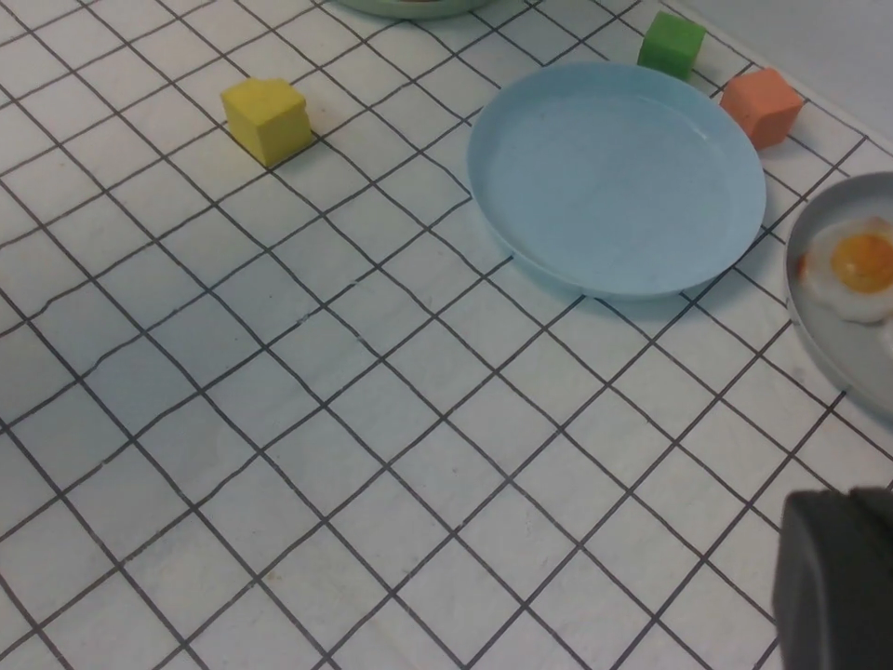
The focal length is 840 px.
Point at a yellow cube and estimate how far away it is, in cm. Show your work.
Pixel: (262, 100)
Opposite edges: (233, 135), (304, 100)
Size in the image = sqrt((304 - 233)^2 + (135 - 100)^2) = 79 px
Real size: about 5.1 cm
Depth = focal length * real size / size in the image = 840 * 5.1 / 79 = 54.2 cm
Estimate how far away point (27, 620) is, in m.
0.375
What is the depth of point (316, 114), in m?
0.547
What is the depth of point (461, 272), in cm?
49.4
